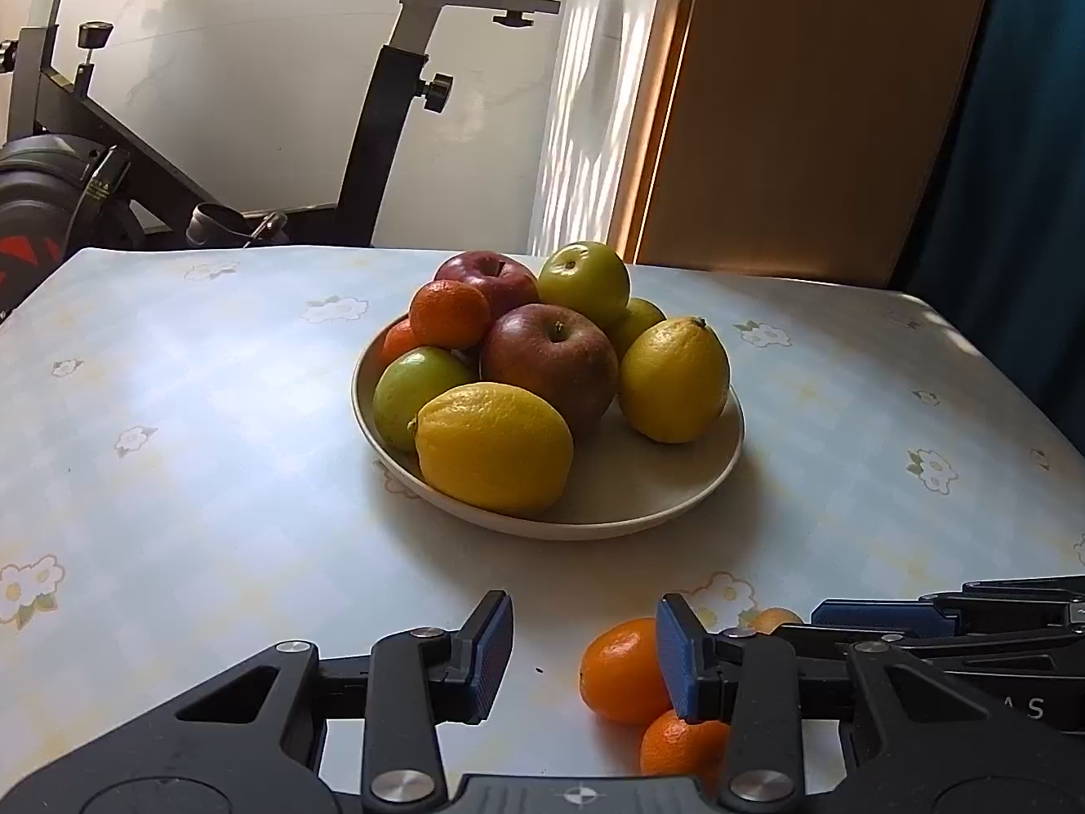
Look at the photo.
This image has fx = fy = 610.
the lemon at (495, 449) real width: 0.061 metres.
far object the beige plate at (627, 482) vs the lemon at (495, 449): The beige plate.
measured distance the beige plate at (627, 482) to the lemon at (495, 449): 0.087 metres.
